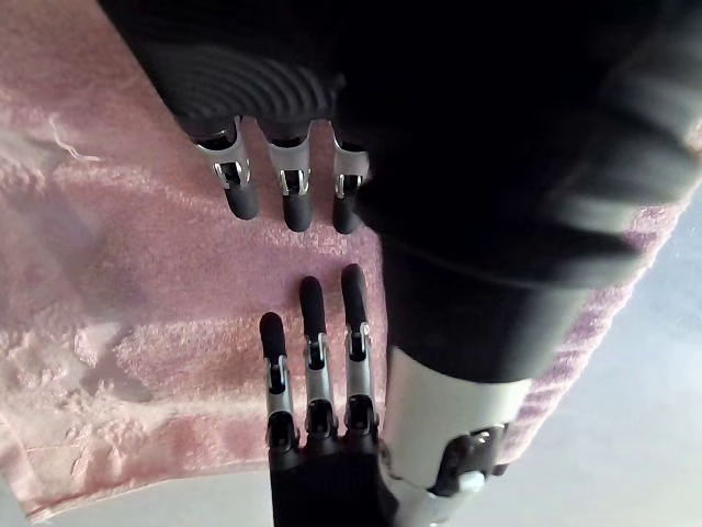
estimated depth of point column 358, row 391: 187 mm
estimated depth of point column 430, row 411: 77 mm
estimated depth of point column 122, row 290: 207 mm
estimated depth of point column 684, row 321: 249 mm
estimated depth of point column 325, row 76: 64 mm
